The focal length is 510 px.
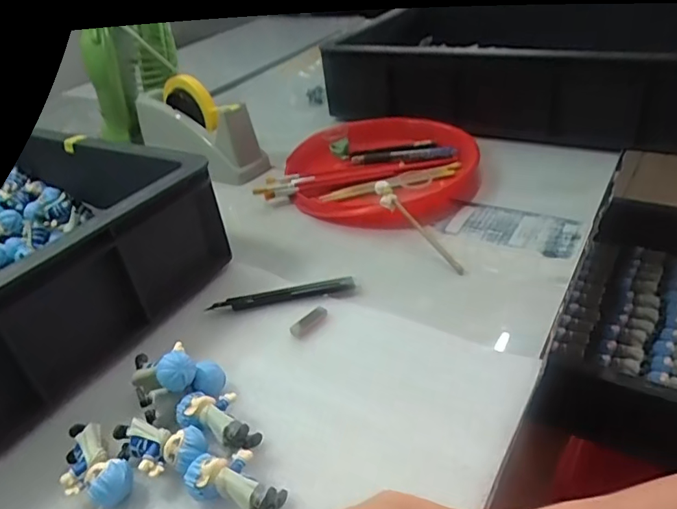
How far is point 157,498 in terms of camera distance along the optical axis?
0.337 m

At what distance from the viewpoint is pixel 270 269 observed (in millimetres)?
537

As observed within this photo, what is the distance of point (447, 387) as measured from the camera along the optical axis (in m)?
0.387

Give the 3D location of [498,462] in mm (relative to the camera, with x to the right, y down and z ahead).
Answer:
(102, 132, 327)

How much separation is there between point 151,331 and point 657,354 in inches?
24.55

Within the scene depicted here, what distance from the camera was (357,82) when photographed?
86.8cm

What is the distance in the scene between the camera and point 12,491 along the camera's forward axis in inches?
13.80

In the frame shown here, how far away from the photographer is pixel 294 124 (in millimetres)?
1098

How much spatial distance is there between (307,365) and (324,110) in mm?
647

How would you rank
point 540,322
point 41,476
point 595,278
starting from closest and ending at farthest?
point 41,476 < point 540,322 < point 595,278

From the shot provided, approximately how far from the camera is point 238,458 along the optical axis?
33.0cm

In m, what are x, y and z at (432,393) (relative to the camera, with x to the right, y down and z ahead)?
(0.070, 0.104, 0.385)

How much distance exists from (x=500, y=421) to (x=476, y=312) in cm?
11.7

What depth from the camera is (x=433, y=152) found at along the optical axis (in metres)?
0.694

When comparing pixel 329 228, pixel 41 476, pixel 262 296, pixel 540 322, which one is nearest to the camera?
pixel 41 476

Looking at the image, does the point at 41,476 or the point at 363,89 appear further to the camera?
the point at 363,89

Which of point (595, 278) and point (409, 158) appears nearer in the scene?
point (409, 158)

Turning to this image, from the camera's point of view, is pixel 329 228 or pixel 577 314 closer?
pixel 329 228

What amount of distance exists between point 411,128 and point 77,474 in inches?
24.20

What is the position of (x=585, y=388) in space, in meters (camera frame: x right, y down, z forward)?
(0.270, 0.146, 0.561)

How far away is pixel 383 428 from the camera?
0.363 metres

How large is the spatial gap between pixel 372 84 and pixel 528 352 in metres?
0.564

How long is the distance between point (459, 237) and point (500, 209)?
0.081 m
